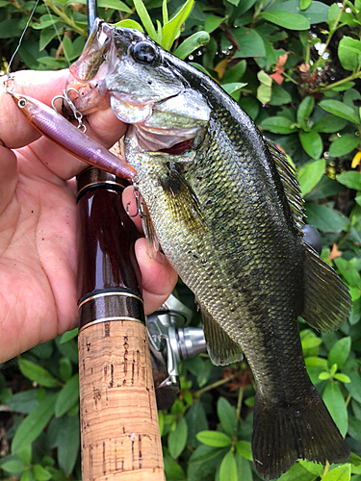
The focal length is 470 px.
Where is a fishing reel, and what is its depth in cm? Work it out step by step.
Position in the image: (171, 346)
Opposite edges: (165, 408), (176, 298)
Span in the image = √((176 − 165)² + (408 − 298)²) = 111 px
Physical span ≈ 5.1 cm
Depth = focal length × physical span ÷ span in the image = 470 × 5.1 ÷ 111 = 21.6 cm
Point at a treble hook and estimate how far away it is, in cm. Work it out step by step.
Position in the image: (71, 107)
Opposite edges: (63, 91), (86, 131)
Span in the image = √((86 − 63)² + (131 − 91)²) = 46 px
Physical span ≈ 1.6 cm
Depth = focal length × physical span ÷ span in the image = 470 × 1.6 ÷ 46 = 16.3 cm
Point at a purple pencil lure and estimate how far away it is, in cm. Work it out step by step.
Position in the image: (71, 137)
Opposite edges: (9, 92), (132, 178)
Span in the image = √((132 − 9)² + (178 − 92)²) = 150 px
Physical span ≈ 5.2 cm
Depth = focal length × physical span ÷ span in the image = 470 × 5.2 ÷ 150 = 16.3 cm
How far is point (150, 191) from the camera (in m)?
0.18
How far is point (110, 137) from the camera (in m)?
0.18
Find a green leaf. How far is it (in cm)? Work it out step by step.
Position in the image: (34, 423)
Opposite edges: (12, 452), (56, 394)
Span in the image = √((56 − 12)² + (452 − 394)²) = 73 px
Physical span ≈ 3.6 cm
Depth = focal length × physical span ÷ span in the image = 470 × 3.6 ÷ 73 = 23.2 cm
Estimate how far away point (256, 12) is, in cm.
24.4
